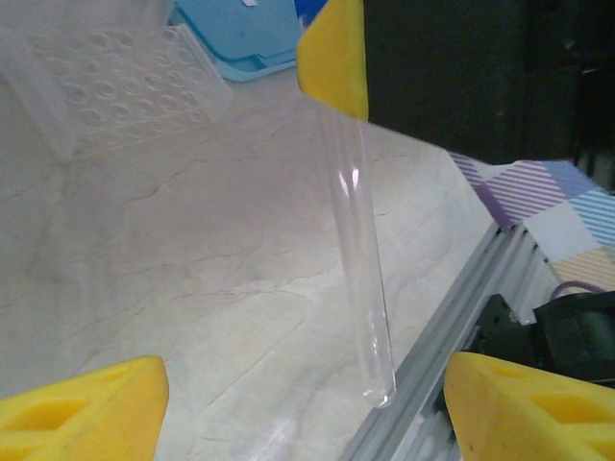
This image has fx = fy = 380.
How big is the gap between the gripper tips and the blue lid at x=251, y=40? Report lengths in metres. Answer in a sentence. The distance separating the blue lid at x=251, y=40 from the fingertips is 0.390 m.
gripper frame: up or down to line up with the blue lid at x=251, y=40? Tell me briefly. It's up in the gripper's frame.
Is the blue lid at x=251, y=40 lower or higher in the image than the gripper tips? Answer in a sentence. In the image, the blue lid at x=251, y=40 appears higher than the gripper tips.
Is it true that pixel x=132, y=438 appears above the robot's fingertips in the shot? No.
